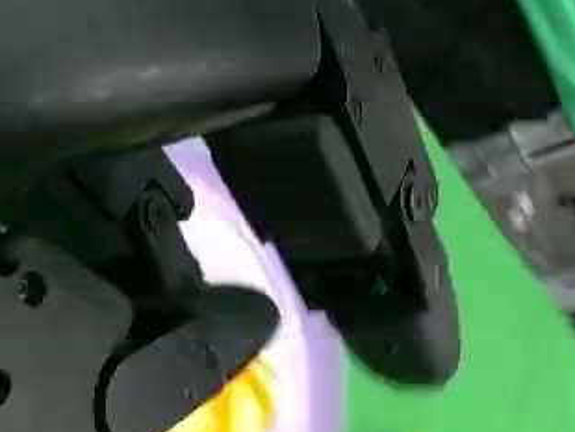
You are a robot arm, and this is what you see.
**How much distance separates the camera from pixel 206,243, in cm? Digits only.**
35.8

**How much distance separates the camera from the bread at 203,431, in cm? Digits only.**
30.3

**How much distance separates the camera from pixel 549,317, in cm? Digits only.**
72.3

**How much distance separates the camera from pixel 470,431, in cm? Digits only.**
51.2

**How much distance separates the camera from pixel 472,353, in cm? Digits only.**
55.9

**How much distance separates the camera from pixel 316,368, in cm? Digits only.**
38.9

